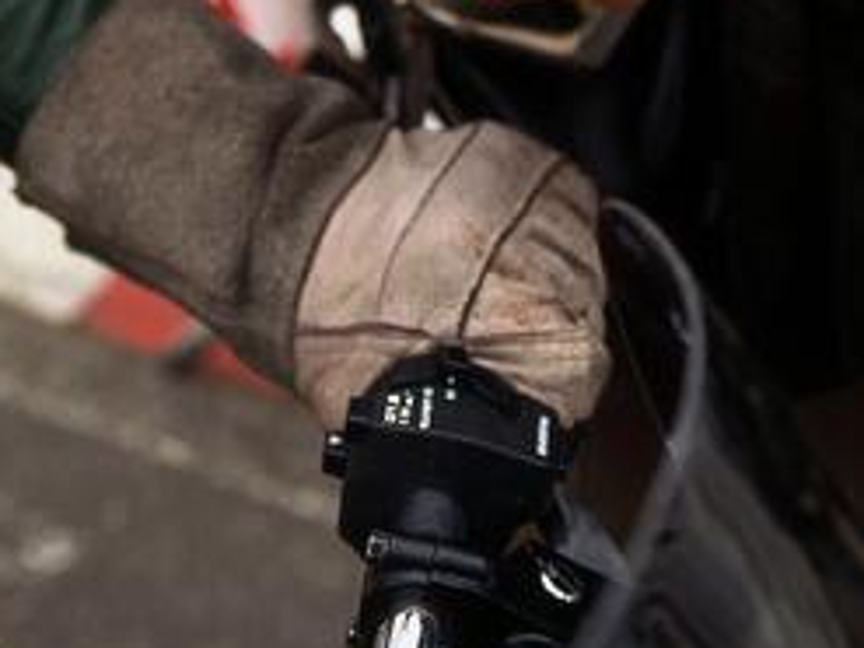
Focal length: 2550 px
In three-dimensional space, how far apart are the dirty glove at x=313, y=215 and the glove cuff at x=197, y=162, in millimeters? 51 mm
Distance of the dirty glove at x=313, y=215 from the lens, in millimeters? 886 mm
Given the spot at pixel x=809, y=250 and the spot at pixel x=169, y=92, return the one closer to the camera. The spot at pixel x=169, y=92
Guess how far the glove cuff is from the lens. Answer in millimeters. 910 mm
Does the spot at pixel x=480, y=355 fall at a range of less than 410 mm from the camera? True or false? False
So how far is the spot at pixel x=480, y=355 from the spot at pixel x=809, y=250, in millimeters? 289 mm
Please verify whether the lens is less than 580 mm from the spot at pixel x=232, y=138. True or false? False
